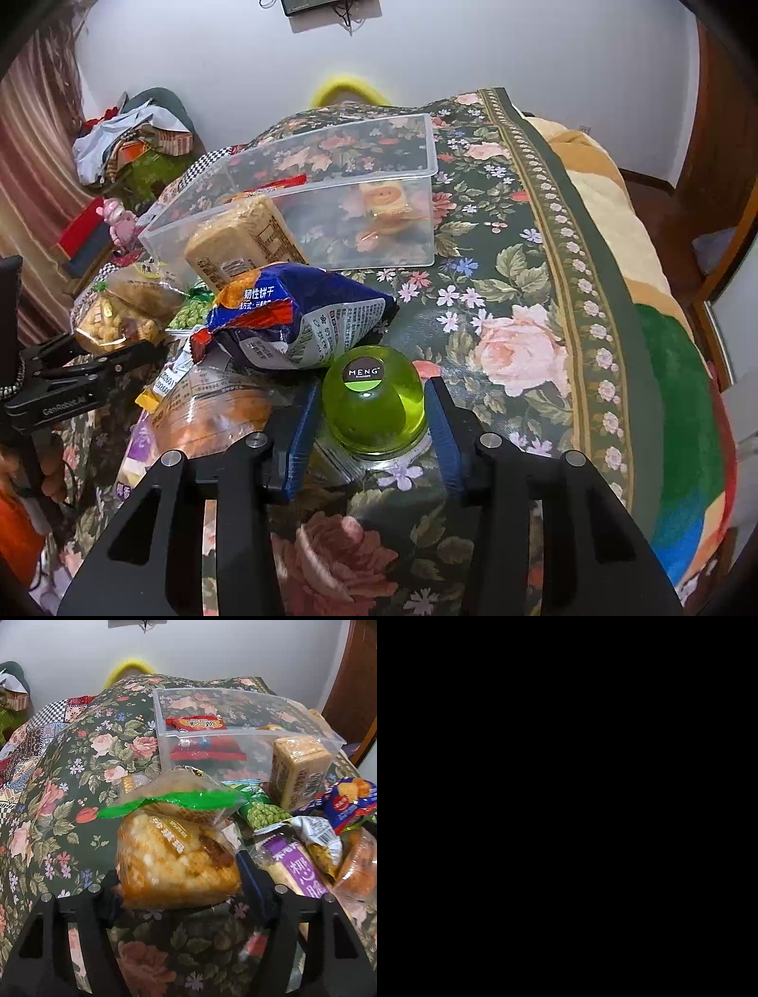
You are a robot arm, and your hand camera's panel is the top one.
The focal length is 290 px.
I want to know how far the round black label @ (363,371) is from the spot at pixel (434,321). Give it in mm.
73 mm

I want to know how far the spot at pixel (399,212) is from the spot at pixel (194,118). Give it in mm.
1760 mm

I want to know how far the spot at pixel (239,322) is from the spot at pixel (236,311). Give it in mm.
5 mm

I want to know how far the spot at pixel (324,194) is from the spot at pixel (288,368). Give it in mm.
100 mm

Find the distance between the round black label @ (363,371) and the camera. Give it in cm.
10.7 cm

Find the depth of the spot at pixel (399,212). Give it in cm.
16.3 cm

